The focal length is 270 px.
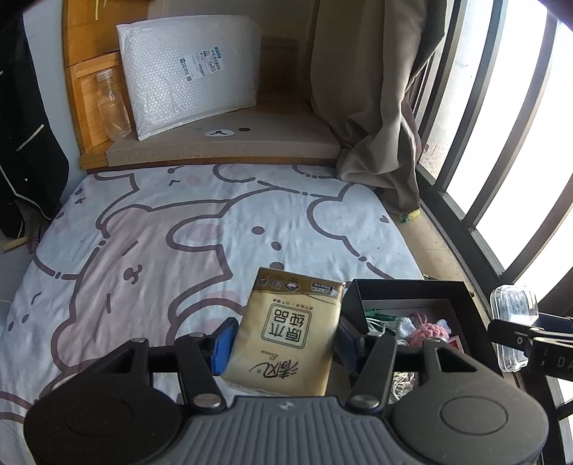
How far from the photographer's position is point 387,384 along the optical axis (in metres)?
0.066

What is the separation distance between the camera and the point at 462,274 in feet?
1.692

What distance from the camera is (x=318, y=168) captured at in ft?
2.004

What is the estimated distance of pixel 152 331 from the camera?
295 mm

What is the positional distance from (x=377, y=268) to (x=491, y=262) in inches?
9.31

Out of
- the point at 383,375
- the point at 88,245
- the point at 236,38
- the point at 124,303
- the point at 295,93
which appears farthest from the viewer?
the point at 295,93

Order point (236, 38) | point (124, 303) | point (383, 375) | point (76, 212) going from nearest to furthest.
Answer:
point (383, 375) < point (124, 303) < point (76, 212) < point (236, 38)

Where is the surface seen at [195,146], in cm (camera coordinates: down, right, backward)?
(-25.0, -19.8, -52.3)

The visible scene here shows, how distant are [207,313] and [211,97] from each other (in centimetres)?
58.1

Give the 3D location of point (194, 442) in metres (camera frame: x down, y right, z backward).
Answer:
(0.039, -0.020, -0.045)

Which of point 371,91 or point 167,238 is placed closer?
point 167,238

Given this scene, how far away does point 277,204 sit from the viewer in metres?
0.494

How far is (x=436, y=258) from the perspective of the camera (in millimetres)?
544

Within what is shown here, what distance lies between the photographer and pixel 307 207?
19.69 inches

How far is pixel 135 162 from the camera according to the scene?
1.688 feet

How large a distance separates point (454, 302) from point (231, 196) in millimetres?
434

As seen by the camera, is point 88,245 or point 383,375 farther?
point 88,245

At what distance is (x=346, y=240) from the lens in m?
0.452

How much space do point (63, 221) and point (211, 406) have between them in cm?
57.0

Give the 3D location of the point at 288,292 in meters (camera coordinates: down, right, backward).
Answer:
(0.017, 0.001, -0.143)

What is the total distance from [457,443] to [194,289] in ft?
1.135

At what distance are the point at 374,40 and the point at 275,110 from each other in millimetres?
374
